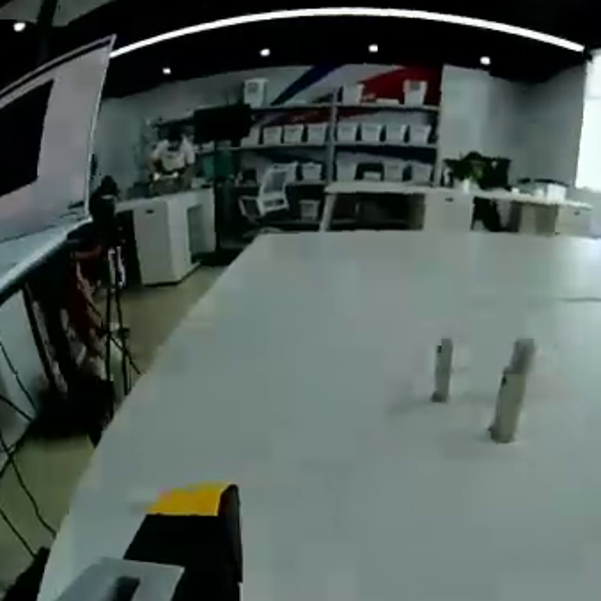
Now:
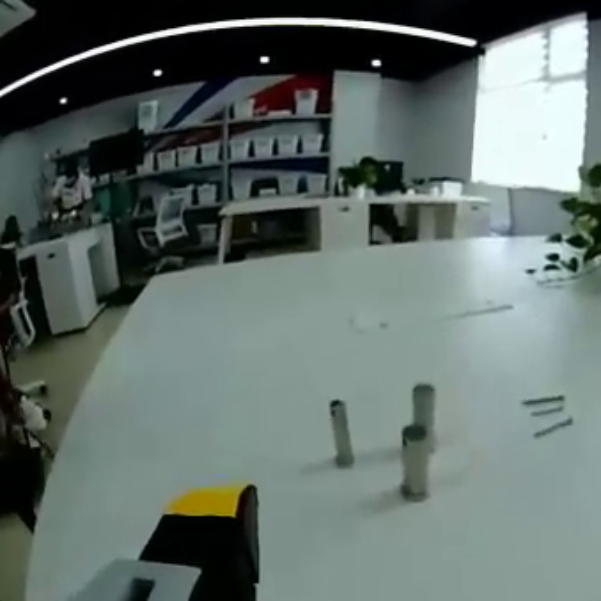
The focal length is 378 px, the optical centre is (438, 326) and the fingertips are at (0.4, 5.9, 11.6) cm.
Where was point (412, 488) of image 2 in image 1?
[501, 430]
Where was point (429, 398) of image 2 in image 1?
[529, 352]
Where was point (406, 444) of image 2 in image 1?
[506, 382]
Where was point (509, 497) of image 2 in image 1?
[589, 453]
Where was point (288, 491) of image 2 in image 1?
[379, 419]
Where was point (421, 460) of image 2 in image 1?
[513, 406]
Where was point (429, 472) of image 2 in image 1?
[518, 420]
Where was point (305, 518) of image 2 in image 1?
[395, 441]
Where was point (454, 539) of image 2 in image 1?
[534, 480]
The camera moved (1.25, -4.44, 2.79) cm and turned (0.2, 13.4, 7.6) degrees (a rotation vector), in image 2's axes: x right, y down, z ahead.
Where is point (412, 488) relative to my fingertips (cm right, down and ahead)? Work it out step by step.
Same point in image 1: (501, 430)
Lens distortion: too large to triangulate
Depth ≈ 27.7 cm
Right of the camera ≈ -2.1 cm
Down from the camera ≈ 12.8 cm
From the fingertips = (right, down, depth) − fingertips = (-2.1, 12.8, 27.7) − (0.4, 5.9, 11.6) = (-2.5, 6.9, 16.1) cm
Between the fingers? no
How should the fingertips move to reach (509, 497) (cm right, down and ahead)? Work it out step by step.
Same point in image 1: (589, 453)
Lens distortion: too large to triangulate
Depth ≈ 28.3 cm
Right of the camera ≈ 5.8 cm
Down from the camera ≈ 14.0 cm
From the fingertips = (right, down, depth) − fingertips = (5.8, 14.0, 28.3) − (0.4, 5.9, 11.6) = (5.4, 8.1, 16.7) cm
Between the fingers? no
